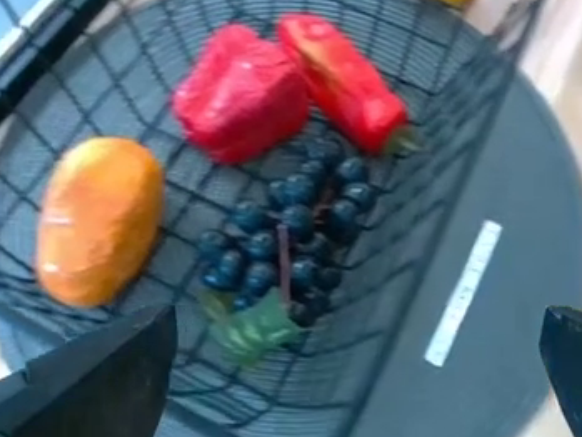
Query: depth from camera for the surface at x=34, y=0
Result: 40.2 centimetres
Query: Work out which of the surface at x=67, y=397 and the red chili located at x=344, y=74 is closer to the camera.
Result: the surface at x=67, y=397
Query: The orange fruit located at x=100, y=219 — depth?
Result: 26.8 centimetres
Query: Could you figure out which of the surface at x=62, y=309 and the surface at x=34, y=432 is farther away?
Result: the surface at x=62, y=309
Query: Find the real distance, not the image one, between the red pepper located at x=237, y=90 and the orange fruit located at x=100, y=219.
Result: 10.2 centimetres
